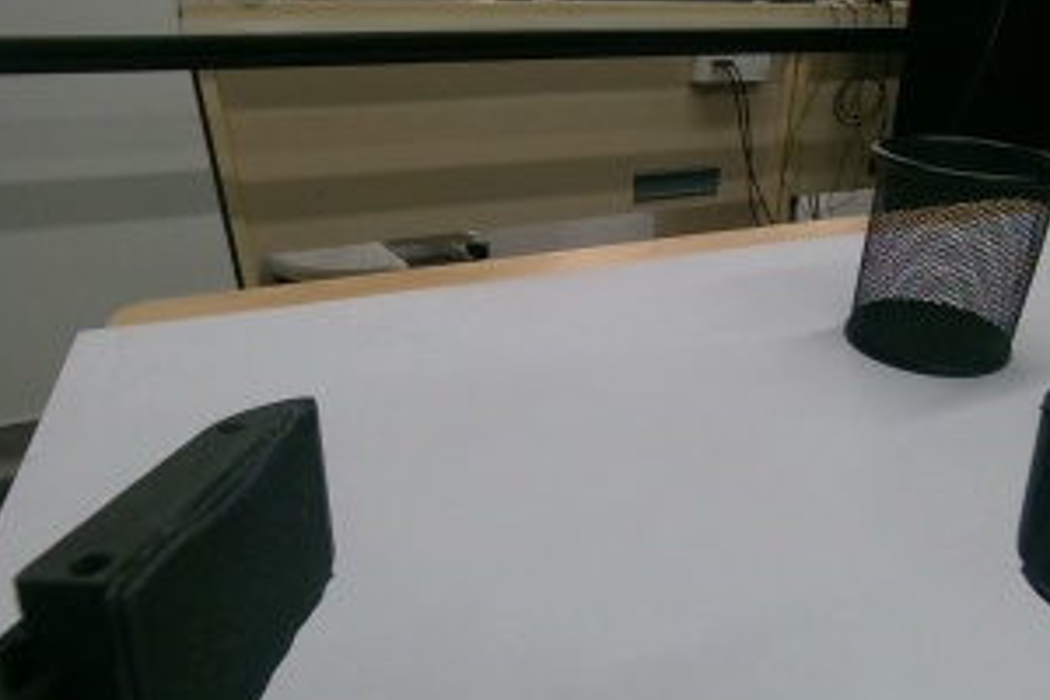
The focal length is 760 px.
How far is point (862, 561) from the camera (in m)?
0.251
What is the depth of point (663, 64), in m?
1.529
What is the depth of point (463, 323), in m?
0.415
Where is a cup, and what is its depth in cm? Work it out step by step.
Pixel: (964, 190)
Edge pixels: (866, 242), (1035, 269)
Size in pixels = sqrt((1035 - 866)^2 + (269 - 242)^2) = 171 px
Physical size ≈ 7.6 cm
Distance from the camera = focal length * physical size / size in pixels = 760 * 7.6 / 171 = 33.8 cm
